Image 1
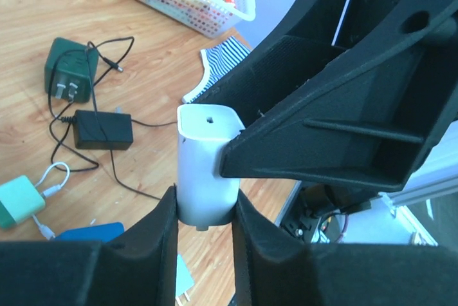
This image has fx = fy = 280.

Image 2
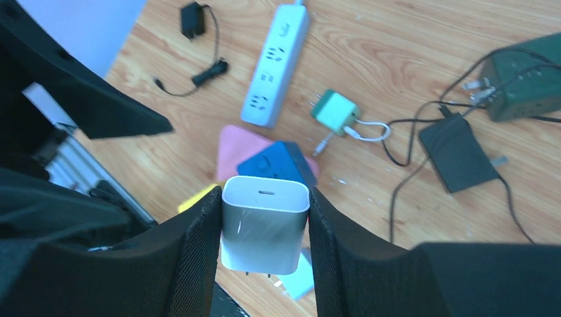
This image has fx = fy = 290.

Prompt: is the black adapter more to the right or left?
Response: right

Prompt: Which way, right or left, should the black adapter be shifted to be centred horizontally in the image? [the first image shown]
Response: right

